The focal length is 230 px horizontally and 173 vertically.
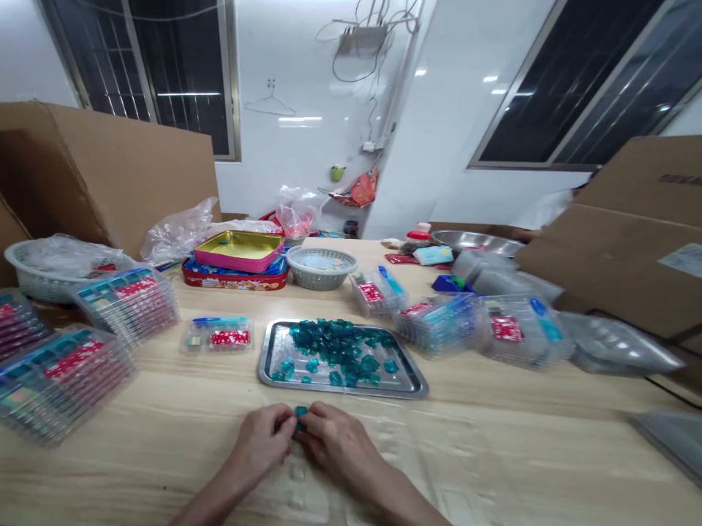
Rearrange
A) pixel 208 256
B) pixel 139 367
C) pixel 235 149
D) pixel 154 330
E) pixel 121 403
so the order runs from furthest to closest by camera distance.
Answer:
1. pixel 235 149
2. pixel 208 256
3. pixel 154 330
4. pixel 139 367
5. pixel 121 403

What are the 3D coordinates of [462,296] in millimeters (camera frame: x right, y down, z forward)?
(230, 98, 619)

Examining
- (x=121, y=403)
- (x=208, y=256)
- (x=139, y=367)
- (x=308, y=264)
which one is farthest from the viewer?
(x=308, y=264)

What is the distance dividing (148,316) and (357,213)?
2097 mm

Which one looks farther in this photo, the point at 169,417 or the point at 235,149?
the point at 235,149

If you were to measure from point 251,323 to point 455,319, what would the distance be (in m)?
0.435

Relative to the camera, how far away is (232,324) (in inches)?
18.53

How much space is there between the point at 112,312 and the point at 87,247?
22.0 cm

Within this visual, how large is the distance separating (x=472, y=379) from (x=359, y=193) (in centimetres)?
166.5

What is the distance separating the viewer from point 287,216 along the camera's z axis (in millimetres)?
893

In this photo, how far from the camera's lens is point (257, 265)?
2.020 feet

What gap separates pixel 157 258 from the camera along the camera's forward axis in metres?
0.593

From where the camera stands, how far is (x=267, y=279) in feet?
2.201

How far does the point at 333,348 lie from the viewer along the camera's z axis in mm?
516

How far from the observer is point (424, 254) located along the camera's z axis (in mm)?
1090

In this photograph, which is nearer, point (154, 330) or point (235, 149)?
point (154, 330)

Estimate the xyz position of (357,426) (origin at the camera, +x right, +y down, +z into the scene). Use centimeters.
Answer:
(0.6, 28.9, 32.5)

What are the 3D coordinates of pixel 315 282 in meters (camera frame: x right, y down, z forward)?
(-0.108, 0.079, 0.707)

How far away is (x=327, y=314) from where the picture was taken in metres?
0.664

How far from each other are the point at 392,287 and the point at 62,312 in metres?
0.780

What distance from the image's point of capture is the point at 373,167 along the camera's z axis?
1809 mm

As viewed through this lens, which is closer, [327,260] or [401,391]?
[401,391]

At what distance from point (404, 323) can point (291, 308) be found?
295 mm
